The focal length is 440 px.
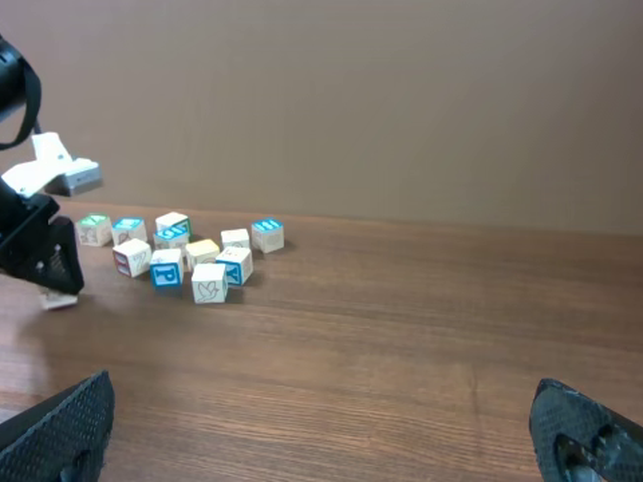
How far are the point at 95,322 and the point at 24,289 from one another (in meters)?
0.12

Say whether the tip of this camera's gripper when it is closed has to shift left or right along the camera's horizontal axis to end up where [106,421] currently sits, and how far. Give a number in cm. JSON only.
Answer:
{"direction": "left", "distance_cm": 4.6}

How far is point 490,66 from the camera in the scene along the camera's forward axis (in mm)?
515

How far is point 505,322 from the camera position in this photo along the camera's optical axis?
0.41m

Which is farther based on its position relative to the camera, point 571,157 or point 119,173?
point 119,173

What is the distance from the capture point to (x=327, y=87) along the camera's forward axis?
554mm

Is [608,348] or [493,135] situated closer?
[608,348]

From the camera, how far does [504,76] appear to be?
51.7cm

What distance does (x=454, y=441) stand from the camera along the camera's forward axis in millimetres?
295

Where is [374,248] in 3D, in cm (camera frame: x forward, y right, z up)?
(54.7, 6.6, -0.9)

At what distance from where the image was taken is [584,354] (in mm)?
371

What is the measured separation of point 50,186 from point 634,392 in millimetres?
517

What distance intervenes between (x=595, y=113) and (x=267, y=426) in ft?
1.69

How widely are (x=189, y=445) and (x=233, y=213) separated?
39.4 centimetres

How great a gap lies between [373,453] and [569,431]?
0.23 m

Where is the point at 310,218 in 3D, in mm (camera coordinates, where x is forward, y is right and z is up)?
(628, -16, 32)

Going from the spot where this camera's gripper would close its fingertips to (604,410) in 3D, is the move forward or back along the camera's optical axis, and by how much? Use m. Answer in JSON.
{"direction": "back", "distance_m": 0.020}

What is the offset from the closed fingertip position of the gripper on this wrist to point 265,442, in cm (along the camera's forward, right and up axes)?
(19.8, -3.8, -10.2)

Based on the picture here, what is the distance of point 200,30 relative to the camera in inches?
21.46

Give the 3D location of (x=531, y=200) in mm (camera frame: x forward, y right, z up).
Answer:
(579, 281, 55)

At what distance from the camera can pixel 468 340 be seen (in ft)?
1.27

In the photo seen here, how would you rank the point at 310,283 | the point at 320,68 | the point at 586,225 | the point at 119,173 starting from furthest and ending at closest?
the point at 119,173 → the point at 586,225 → the point at 320,68 → the point at 310,283

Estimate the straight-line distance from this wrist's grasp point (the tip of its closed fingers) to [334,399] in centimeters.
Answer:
24.7

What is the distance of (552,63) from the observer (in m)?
0.50

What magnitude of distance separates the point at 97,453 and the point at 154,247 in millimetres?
489

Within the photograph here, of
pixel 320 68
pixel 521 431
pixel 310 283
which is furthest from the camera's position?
pixel 320 68

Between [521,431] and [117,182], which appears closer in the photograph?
[521,431]
